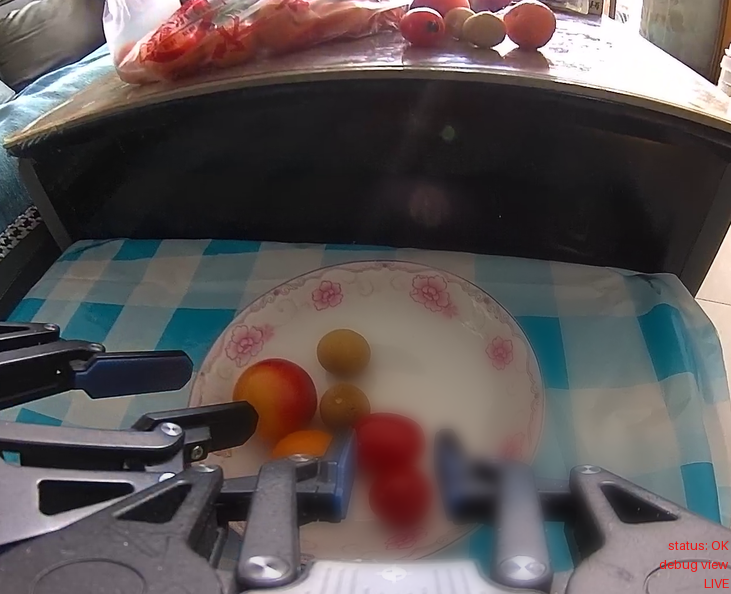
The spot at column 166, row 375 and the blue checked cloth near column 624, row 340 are 25 centimetres apart.
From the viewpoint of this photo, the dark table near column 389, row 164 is 27 centimetres away.
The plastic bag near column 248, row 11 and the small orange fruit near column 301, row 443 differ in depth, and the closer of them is the small orange fruit.
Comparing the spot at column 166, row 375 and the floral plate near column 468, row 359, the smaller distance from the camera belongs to the spot at column 166, row 375.
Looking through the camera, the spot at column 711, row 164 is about 19 centimetres away.
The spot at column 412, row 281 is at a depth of 26 centimetres.
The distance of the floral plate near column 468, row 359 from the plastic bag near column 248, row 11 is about 26 centimetres.
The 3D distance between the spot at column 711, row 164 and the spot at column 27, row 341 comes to 36 centimetres.
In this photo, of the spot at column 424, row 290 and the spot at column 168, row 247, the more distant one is the spot at column 168, row 247.
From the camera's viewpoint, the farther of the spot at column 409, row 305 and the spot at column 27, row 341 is the spot at column 409, row 305.
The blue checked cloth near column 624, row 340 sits 23 centimetres from the camera.
